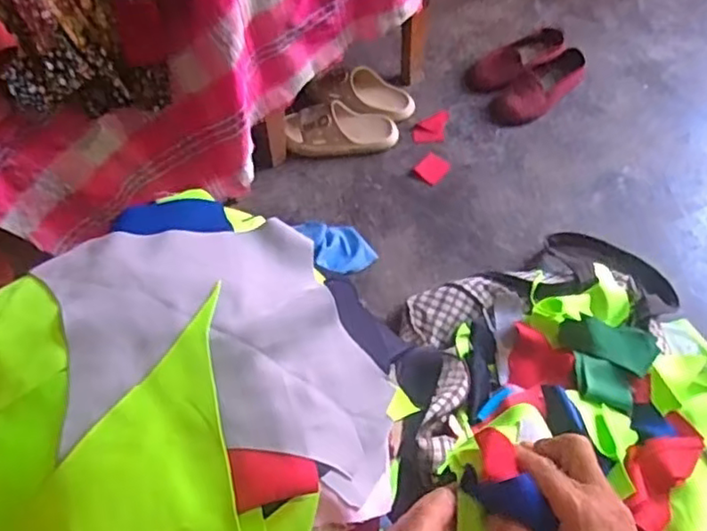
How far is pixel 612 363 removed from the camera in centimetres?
87.5

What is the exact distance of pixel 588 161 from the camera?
3.948ft

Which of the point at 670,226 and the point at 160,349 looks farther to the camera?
the point at 670,226

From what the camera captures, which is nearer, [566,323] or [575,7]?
[566,323]

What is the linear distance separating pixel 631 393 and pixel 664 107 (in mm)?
689

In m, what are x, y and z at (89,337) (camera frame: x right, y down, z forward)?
(-0.186, 0.050, 0.454)

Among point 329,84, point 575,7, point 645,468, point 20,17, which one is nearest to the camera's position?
point 20,17

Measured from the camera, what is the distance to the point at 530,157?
3.946 feet

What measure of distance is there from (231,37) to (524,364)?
1.921 ft

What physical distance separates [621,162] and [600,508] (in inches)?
37.09

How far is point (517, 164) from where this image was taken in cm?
119.1

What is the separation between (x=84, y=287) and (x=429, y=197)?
30.41 inches

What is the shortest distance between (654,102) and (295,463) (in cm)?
117.3

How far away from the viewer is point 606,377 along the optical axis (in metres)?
0.86

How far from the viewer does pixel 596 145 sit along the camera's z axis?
122.5 centimetres

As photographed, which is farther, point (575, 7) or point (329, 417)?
point (575, 7)

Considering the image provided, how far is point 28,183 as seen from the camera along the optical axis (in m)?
0.81

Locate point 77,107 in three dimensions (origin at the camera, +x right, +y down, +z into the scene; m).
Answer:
(-0.333, -0.191, 0.781)

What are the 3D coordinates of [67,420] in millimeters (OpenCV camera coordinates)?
(-189, 102, 425)

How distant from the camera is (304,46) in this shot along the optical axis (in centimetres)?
88.0

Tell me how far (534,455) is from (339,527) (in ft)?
0.47

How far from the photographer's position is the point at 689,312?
41.06 inches

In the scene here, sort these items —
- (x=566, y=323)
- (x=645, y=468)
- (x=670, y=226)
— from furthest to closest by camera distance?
(x=670, y=226), (x=566, y=323), (x=645, y=468)
